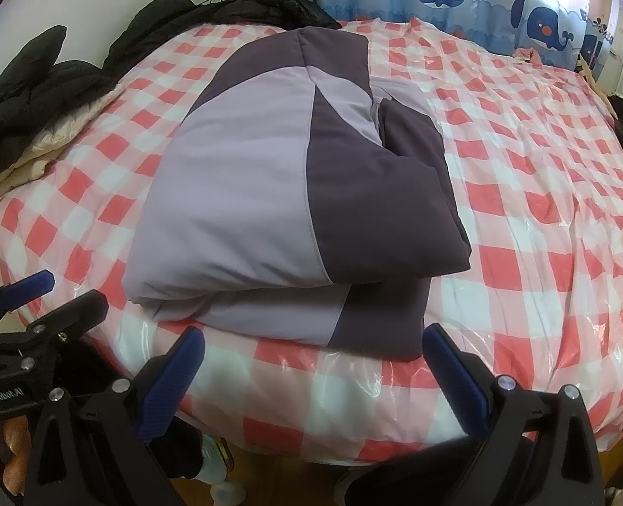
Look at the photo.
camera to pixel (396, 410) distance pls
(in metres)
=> 0.171
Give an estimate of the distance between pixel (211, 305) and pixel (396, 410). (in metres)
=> 0.166
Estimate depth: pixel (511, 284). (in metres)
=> 0.222
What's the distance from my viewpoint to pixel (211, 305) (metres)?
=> 0.202
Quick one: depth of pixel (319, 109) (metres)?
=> 0.163
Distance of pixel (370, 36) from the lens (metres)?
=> 0.660
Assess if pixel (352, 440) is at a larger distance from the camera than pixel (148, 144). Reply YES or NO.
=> NO
